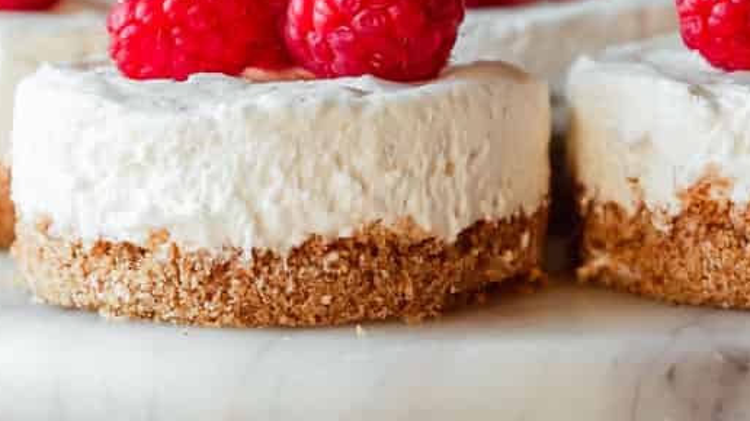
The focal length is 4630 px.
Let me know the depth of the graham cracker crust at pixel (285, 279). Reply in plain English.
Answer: Roughly 67.1 centimetres.
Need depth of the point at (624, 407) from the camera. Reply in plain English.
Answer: It's about 65.4 centimetres away.
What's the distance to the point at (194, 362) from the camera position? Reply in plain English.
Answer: Its depth is about 66.0 centimetres.
